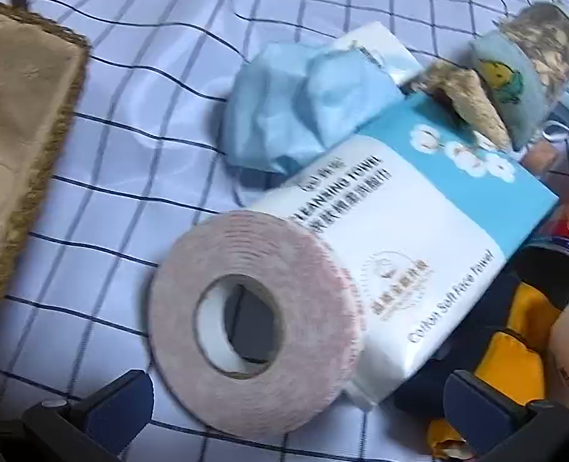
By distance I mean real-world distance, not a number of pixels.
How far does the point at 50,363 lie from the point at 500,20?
1.331 feet

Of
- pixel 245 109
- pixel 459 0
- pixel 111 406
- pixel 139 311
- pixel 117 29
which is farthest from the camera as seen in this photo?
pixel 459 0

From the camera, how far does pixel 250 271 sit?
6.87 inches

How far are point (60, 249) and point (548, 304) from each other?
250 mm

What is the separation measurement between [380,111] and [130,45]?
0.525 ft

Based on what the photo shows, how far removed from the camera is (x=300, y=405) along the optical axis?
0.542 feet

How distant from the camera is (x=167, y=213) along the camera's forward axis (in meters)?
0.25

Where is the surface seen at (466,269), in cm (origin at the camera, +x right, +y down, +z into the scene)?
(7.8, 1.6, 18.7)

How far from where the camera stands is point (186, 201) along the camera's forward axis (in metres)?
0.26

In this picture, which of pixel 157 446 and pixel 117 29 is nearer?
pixel 157 446

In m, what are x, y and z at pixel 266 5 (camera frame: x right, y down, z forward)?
(-0.015, -0.171, 0.319)

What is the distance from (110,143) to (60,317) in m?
0.10

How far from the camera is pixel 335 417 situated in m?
0.20

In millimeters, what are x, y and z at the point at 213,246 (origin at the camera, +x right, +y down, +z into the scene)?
(-28, 6, 183)

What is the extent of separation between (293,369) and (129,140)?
0.17 metres

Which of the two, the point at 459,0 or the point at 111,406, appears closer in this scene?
the point at 111,406

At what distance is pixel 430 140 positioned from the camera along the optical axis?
0.727 feet

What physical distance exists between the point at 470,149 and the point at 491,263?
6.5 cm

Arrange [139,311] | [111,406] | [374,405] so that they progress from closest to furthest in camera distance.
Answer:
1. [111,406]
2. [374,405]
3. [139,311]

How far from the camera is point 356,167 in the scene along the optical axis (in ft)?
0.68

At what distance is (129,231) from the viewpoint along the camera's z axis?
0.24 metres

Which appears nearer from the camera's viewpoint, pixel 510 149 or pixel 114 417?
pixel 114 417

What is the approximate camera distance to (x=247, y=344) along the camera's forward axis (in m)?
0.21
